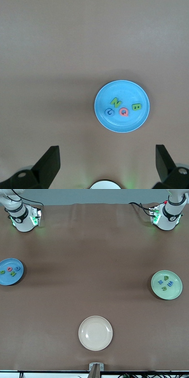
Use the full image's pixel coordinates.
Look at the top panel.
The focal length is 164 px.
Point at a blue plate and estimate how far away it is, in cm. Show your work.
Pixel: (126, 90)
Opposite edges: (94, 106), (149, 106)
Size in the image = 149 - 94 = 55 px
Actual size ≈ 19.8 cm
Depth = focal length × actual size / size in the image = 164 × 19.8 / 55 = 59.0 cm
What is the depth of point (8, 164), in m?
0.684
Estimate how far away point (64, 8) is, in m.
0.544
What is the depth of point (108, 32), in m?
0.554
